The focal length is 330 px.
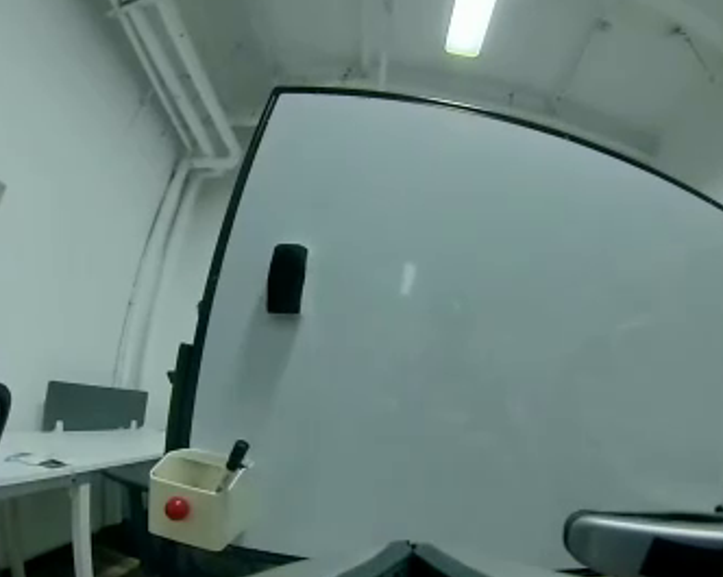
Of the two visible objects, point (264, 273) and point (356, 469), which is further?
point (264, 273)

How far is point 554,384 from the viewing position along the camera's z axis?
46.6 centimetres

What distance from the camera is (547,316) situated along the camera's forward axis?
19.98 inches

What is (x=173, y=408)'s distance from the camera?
47.4cm

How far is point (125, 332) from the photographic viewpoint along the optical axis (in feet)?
6.592

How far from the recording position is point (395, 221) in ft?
1.893

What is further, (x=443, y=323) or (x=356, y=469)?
(x=443, y=323)

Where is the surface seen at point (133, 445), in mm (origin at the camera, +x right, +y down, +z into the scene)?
(-1161, 698, 1366)

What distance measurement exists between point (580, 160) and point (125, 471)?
172.8 centimetres

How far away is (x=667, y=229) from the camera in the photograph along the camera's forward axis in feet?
1.889

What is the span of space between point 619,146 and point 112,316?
4.108 m

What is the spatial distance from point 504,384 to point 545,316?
0.142m

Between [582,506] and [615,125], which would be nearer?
[582,506]

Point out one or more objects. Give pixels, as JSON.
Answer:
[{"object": "thin dark whiteboard marker", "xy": [238, 464]}]

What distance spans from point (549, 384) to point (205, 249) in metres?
2.473

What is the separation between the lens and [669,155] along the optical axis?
7.171ft

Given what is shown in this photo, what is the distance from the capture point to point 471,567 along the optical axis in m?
0.065

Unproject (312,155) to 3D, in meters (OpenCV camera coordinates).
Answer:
(-0.093, -0.252, 0.637)
